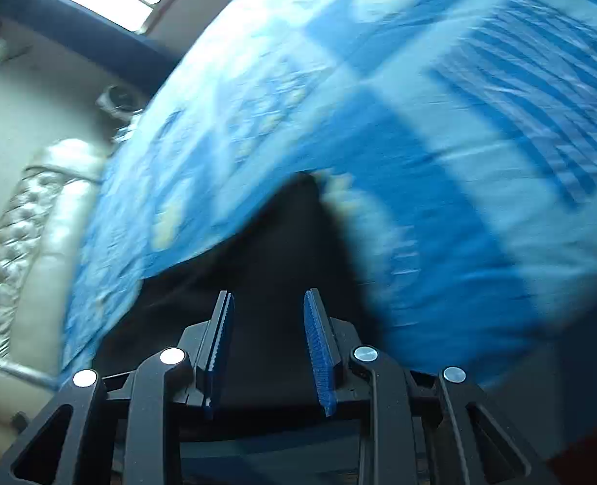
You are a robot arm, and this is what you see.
> Looking at this photo, what's the depth of the spot at pixel (372, 153)?
21.1cm
> distance from camera to the spot at pixel (22, 208)?
112.4cm
> How far off is the pants at (291, 249) from the spot at pixel (288, 129)?
15.8cm
> Check: the pants at (291, 249) nearer than 40cm to camera?
yes
> How much distance lies between the spot at pixel (412, 327) and the spot at pixel (22, 208), point to point?
189.3cm
